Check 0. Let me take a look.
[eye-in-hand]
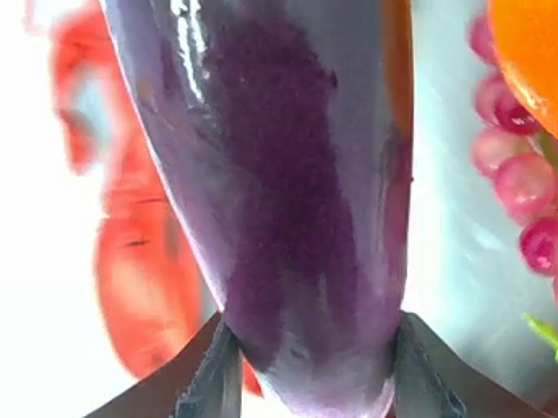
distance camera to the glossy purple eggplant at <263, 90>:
77 millimeters
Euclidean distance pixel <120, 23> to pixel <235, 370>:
59 millimeters
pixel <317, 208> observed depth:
91 millimeters
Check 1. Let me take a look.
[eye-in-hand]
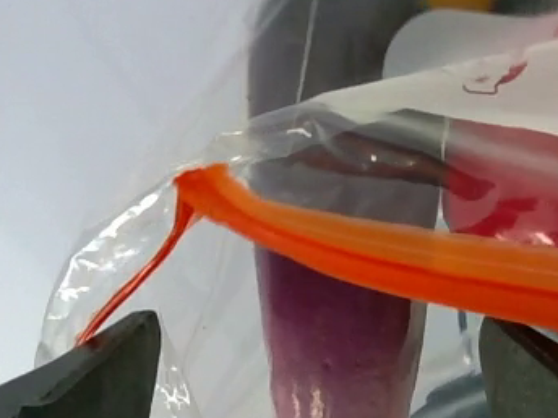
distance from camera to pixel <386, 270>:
110 millimeters
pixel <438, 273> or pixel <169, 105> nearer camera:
Pixel <438, 273>
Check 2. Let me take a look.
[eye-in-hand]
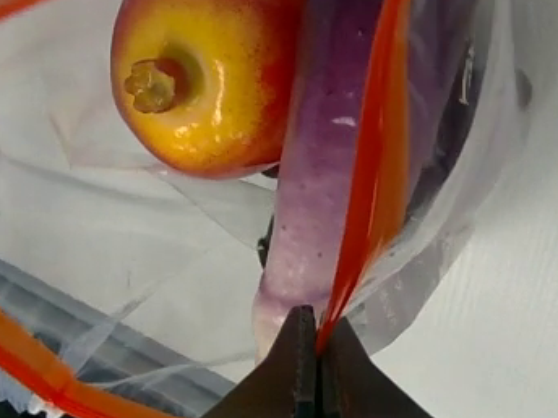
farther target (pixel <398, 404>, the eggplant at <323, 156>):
The eggplant at <323, 156>
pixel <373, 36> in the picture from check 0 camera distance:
80 millimeters
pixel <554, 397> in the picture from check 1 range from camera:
98 millimeters
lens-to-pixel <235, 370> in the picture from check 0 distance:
109 millimeters
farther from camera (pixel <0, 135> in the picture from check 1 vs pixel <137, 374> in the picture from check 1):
Pixel <0, 135> in the picture from check 1
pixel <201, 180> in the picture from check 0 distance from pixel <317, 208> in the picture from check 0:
17 millimeters
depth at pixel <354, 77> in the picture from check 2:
160 millimeters
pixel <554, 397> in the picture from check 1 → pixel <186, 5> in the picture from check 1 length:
620 millimeters
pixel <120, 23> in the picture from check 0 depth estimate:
81 millimeters
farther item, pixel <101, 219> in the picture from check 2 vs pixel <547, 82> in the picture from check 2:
Pixel <101, 219> in the picture from check 2
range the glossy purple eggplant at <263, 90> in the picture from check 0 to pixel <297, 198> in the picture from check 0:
18 millimeters
